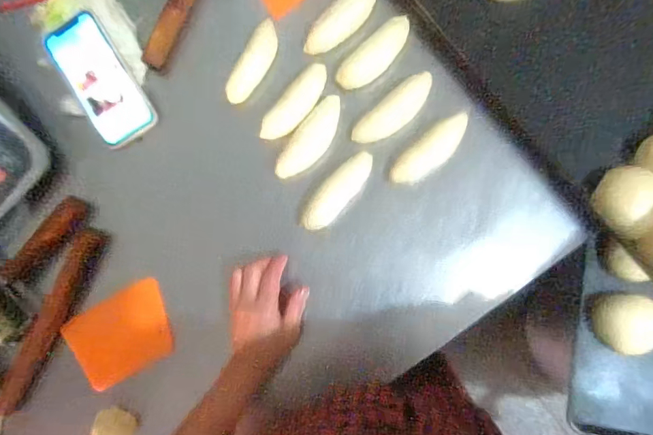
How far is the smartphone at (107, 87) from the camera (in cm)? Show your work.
Opposite edges: (62, 24), (138, 138)
Actual size across the line of sight ~ 16.5 cm
Size in the image = sqrt((138 - 62)**2 + (138 - 24)**2) = 137 px
Focal length ~ 420 px
Depth = focal length * actual size / size in the image = 420 * 16.5 / 137 = 50.6 cm
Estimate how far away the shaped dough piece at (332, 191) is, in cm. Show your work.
Opposite edges: (371, 154), (306, 229)
Actual size across the line of sight ~ 11.4 cm
Size in the image = sqrt((371 - 306)**2 + (229 - 154)**2) = 99 px
Depth = focal length * actual size / size in the image = 420 * 11.4 / 99 = 48.4 cm
